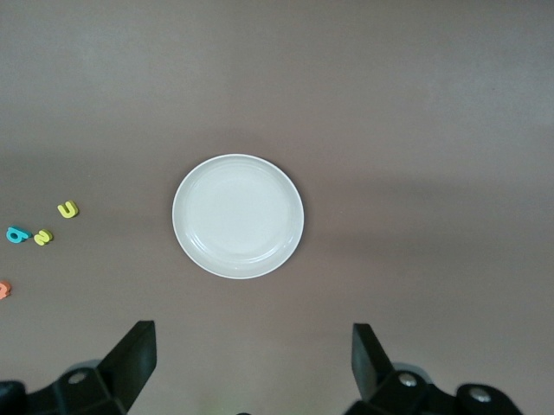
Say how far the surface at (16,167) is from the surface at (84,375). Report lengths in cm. 54.4 cm
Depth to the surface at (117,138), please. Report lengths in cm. 49.9 cm
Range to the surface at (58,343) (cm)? 60.3 cm
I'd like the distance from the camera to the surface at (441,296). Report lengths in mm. 568 mm
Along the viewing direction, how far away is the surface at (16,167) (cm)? 51.3 cm
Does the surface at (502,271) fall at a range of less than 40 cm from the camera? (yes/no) no
